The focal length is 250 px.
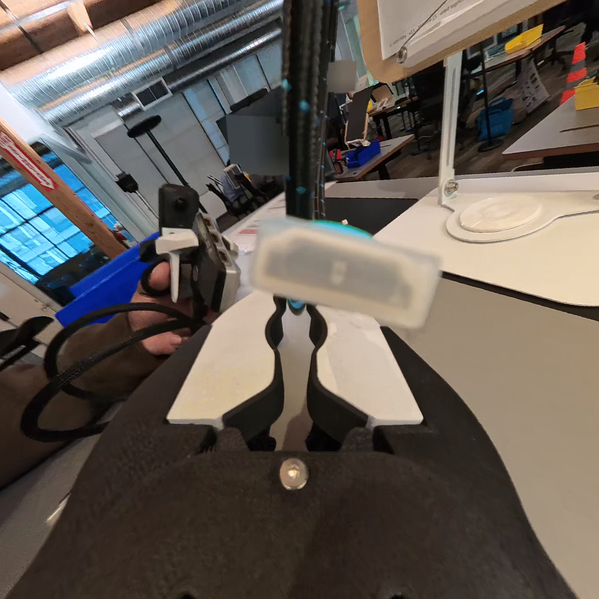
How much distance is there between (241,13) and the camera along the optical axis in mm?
4169

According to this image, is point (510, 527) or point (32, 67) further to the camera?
point (32, 67)

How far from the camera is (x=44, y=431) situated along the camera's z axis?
0.175 meters

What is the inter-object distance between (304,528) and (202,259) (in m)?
0.189

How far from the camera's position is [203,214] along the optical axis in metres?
0.226

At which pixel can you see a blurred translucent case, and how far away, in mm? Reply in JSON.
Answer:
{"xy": [343, 275], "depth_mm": 62}

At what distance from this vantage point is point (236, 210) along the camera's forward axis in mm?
4227

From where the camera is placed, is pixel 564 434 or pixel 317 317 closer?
pixel 317 317

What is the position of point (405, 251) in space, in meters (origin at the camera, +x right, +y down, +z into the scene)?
(0.027, -0.012, 0.064)

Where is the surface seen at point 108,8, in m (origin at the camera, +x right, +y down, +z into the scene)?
(-2.490, -3.789, 3.269)

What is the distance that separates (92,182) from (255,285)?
5.883 meters

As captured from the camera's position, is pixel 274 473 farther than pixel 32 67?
No

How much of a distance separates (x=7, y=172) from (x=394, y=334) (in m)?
5.453

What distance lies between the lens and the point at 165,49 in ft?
12.879

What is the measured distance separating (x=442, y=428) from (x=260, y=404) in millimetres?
46

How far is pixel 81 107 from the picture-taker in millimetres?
3758

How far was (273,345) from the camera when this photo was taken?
0.102 m

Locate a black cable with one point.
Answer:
[301,113]

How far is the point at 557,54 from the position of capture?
3622mm
